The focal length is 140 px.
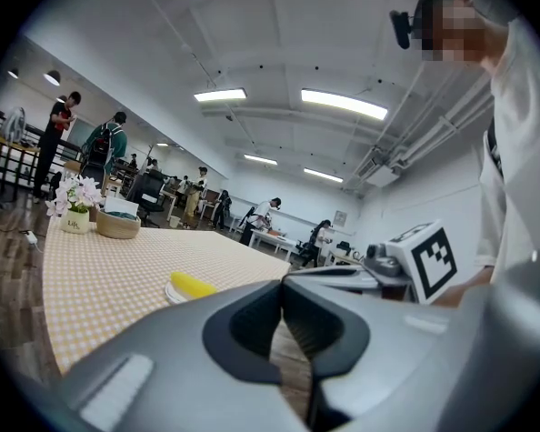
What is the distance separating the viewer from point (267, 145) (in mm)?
4424

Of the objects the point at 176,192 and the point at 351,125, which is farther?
the point at 176,192

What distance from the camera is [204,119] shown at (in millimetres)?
3635

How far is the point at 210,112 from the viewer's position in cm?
346.5

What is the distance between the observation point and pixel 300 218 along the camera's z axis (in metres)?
5.16

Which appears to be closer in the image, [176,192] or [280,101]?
[280,101]

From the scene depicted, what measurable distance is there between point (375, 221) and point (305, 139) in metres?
3.11

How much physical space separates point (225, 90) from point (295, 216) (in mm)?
4385

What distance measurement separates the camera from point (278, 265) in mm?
969

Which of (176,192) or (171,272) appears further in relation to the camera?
(176,192)

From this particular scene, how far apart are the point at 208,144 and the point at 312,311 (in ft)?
17.70

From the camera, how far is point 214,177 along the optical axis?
5.87 meters

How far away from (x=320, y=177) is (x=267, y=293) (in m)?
5.31

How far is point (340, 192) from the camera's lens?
4934 mm

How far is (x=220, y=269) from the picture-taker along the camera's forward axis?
594 mm

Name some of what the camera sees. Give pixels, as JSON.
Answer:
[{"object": "corn cob", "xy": [194, 286]}]

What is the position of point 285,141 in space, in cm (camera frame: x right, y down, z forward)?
(44.9, -231.6, 390.3)

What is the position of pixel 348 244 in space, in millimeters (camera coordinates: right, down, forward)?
(2653, 976, 4201)
